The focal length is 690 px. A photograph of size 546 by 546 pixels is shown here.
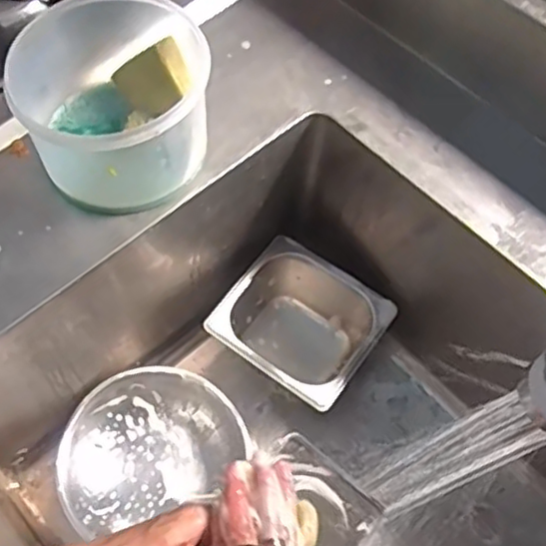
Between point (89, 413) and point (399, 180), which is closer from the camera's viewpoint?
point (399, 180)

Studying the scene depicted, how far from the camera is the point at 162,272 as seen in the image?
29.62 inches

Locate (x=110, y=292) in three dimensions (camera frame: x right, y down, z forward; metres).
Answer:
(-0.167, 0.021, 0.687)

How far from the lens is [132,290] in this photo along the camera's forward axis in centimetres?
73.0

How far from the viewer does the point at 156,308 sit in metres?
0.81

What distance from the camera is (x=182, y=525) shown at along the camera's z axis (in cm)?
42.7

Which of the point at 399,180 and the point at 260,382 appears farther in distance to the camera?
the point at 260,382

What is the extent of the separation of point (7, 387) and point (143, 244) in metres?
0.20

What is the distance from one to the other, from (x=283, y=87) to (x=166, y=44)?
0.479ft

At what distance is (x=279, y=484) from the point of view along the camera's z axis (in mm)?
458

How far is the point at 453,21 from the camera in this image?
0.69 metres

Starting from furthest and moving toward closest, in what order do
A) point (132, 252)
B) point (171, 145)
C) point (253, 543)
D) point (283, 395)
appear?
1. point (283, 395)
2. point (132, 252)
3. point (171, 145)
4. point (253, 543)

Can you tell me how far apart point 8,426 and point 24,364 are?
11.2cm

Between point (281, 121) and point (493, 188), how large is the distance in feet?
0.72

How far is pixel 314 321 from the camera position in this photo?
0.94 meters

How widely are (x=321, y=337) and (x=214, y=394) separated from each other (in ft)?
0.57

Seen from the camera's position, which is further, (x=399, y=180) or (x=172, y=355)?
(x=172, y=355)

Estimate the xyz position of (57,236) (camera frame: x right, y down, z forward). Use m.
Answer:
(-0.207, -0.035, 0.643)

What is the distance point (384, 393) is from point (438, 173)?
1.040 ft

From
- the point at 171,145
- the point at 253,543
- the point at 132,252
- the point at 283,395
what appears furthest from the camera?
the point at 283,395

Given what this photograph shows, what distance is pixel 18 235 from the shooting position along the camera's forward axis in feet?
2.09

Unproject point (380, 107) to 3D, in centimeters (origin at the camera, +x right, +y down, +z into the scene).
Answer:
(10.8, -16.9, 72.8)

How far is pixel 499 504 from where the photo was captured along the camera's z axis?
32.69 inches
